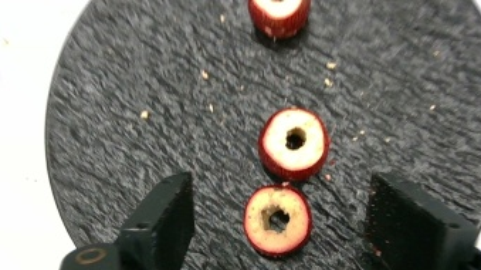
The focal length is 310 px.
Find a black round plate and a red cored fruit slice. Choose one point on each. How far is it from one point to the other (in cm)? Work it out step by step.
Black round plate: at (409, 104), depth ≈ 14.0 cm
Red cored fruit slice: at (294, 138), depth ≈ 13.6 cm
Gap across the image ≈ 5.5 cm
Depth gap = 14.0 - 13.6 = 0.4 cm
Total distance = sqrt(gap across the image^2 + depth gap^2) = sqrt(5.5^2 + 0.4^2) = 5.5 cm
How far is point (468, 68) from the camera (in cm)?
13.3
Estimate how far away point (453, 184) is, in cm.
12.7
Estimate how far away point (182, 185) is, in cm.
9.2
